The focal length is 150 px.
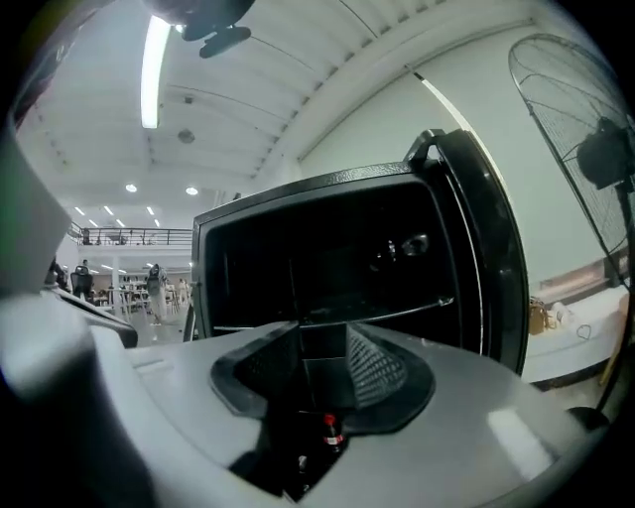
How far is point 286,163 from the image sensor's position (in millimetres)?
1844

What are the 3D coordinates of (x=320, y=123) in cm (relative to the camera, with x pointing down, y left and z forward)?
(-146.0, -2.0, 143.5)

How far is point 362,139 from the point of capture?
1.198 metres

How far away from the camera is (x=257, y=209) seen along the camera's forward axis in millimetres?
188

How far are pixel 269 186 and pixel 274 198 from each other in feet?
7.674

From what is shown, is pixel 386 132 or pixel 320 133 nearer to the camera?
pixel 386 132

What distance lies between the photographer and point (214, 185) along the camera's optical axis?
2.077 m

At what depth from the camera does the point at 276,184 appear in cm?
202.3

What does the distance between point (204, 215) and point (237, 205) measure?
0.067 m

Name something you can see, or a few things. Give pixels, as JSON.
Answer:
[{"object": "thin flat shelf", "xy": [397, 315]}]

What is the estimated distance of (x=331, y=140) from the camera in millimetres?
1481

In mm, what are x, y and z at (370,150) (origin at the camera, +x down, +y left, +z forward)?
(-879, -456, 1150)

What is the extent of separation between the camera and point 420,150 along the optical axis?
14.6 cm

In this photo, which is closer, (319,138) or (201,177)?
(319,138)

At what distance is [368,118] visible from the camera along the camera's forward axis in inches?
44.46

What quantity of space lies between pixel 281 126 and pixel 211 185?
1.453 m

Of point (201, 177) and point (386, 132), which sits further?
point (201, 177)

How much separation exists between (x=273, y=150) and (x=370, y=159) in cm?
154.8
